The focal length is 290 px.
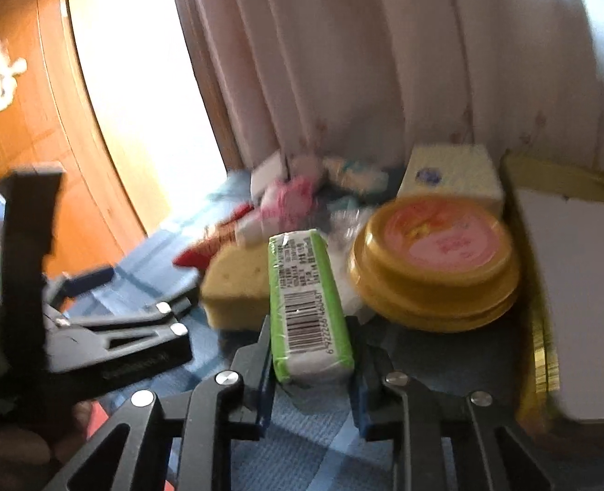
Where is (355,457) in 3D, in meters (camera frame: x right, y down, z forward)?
(0.028, 0.111, 0.118)

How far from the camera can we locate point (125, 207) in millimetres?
1100

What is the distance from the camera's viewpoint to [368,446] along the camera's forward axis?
0.12 m

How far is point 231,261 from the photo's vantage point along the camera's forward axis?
8.61 inches

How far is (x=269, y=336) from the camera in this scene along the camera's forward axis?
4.05 inches

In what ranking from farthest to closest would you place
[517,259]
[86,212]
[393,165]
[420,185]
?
1. [86,212]
2. [393,165]
3. [420,185]
4. [517,259]

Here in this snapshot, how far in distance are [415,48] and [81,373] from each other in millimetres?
397

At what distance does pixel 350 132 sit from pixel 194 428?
1.307 ft

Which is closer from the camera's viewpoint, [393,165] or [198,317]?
[198,317]

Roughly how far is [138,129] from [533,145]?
1.39m

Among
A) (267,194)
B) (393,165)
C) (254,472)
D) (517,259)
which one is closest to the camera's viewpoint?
(254,472)

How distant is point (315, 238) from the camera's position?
0.13m

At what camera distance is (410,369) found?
0.15 meters

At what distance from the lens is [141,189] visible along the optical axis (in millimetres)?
1162

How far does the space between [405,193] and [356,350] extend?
6.59 inches

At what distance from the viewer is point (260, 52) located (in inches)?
12.86

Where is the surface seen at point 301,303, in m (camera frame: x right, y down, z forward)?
(0.000, 0.021, 0.101)

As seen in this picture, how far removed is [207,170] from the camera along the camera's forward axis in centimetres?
107.4

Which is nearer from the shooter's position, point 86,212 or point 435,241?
point 435,241

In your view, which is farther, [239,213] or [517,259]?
[239,213]

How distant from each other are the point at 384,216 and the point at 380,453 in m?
0.15

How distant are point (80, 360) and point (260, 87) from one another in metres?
0.42

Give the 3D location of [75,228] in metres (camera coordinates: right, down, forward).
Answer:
(-0.922, -0.073, 0.888)
